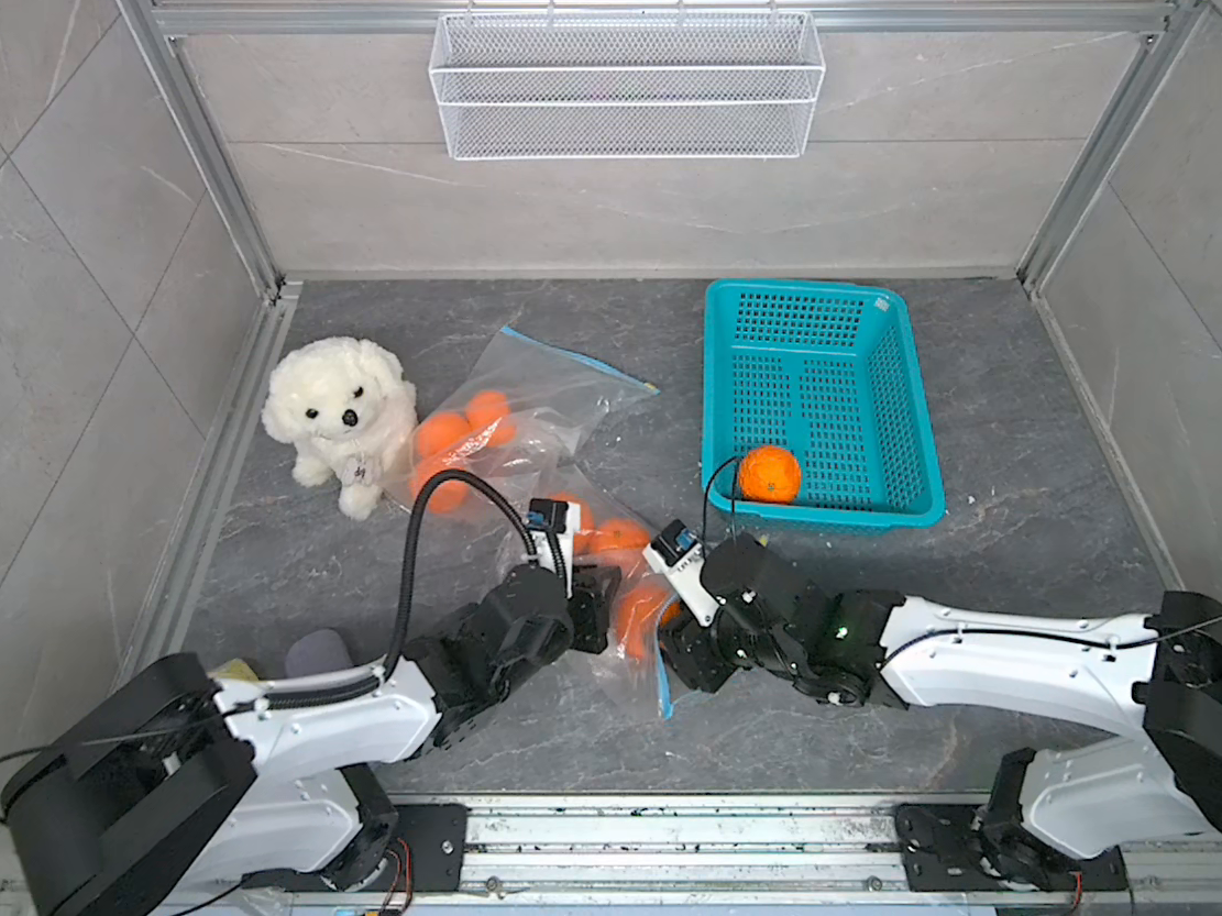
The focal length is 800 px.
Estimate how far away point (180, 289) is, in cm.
103.1
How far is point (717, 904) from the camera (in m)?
0.727
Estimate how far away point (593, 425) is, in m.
0.953
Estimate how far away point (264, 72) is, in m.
1.007
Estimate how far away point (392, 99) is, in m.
1.034
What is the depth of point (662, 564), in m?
0.760
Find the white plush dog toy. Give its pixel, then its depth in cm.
(348, 407), 86.1 cm
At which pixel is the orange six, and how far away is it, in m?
(483, 408), 1.006 m
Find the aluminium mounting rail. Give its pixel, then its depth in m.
(797, 851), 0.762 m
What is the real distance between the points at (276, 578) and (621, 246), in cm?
65.6
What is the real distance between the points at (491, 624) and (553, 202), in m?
0.677
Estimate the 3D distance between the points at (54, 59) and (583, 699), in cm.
84.5
